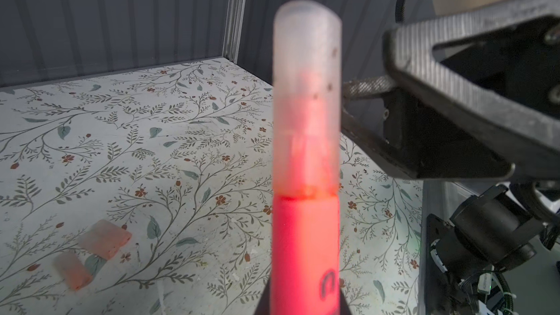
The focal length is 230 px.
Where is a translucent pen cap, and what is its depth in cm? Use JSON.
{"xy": [305, 99], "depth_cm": 5.0}
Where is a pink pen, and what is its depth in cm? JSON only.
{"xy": [304, 256], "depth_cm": 5.0}
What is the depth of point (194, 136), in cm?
43.1
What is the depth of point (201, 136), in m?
0.437
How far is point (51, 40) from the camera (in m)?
0.422
